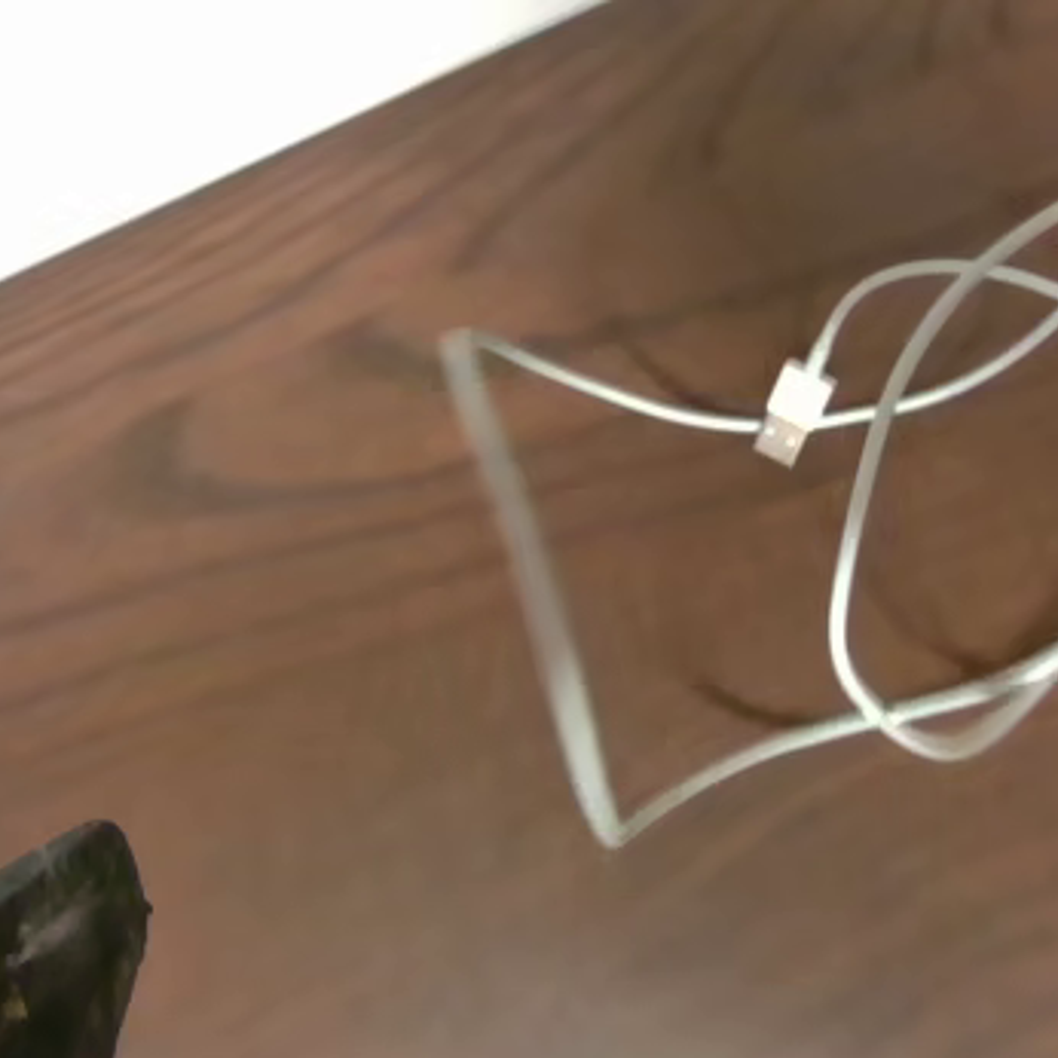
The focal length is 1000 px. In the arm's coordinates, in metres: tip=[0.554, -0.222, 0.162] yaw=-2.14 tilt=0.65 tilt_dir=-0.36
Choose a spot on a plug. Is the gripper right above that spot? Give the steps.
Plug: pixel (796, 402)
Spot straight below the gripper: (714, 813)
Gap right in the picture ~ 0.025 m
Gap up in the picture ~ 0.108 m
Picture right, in the arm's axes = (cos(yaw), sin(yaw)) = (cos(-2.14), sin(-2.14)) = (-0.539, -0.842)
Picture up, in the arm's axes = (-sin(yaw), cos(yaw)) = (0.842, -0.539)
Move = gap right * picture right + gap up * picture up = 0.025 * (-0.539, -0.842) + 0.108 * (0.842, -0.539) = (0.077, -0.079) m
Target = tip + move = (0.554, -0.222) + (0.077, -0.079) = (0.631, -0.301) m
Distance to move = sqrt(0.077**2 + (-0.079)**2) = 0.110 m
Lined up (within 0.02 m)? 0.110 >= 0.02, so no
